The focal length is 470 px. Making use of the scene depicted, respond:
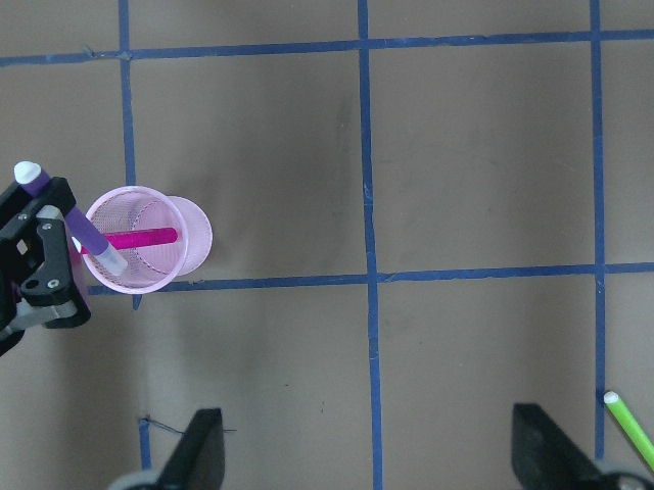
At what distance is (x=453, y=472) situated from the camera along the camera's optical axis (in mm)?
504

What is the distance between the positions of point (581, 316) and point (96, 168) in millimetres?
527

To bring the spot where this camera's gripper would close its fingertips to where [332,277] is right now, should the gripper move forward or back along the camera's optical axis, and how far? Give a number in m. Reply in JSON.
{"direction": "forward", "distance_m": 0.332}

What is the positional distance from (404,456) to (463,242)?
0.777 ft

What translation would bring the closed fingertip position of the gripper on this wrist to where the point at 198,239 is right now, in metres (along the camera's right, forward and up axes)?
(-0.136, 0.280, 0.062)

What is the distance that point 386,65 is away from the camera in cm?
48.1

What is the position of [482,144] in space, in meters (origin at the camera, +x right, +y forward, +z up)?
(0.154, 0.486, 0.100)

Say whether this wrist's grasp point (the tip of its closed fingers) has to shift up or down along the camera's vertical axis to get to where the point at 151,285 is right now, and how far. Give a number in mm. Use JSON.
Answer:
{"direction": "up", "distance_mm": 23}

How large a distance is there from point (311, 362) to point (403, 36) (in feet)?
1.148

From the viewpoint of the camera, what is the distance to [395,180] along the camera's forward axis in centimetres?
48.7

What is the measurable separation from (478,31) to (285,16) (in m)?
0.196

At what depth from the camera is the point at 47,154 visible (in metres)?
0.483

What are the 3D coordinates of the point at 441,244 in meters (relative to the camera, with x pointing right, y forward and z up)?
(0.113, 0.491, -0.003)

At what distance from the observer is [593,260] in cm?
49.3

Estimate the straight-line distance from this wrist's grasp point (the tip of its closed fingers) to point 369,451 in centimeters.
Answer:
38.1

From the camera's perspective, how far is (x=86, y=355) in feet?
1.623

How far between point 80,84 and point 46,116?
4.8 cm

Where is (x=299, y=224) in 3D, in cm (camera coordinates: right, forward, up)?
(-3.4, 48.9, 1.8)

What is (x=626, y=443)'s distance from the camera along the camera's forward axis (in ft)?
1.651

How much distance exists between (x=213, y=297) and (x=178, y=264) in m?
0.109

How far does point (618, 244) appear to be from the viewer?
1.613ft

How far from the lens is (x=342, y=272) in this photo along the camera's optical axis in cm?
49.2
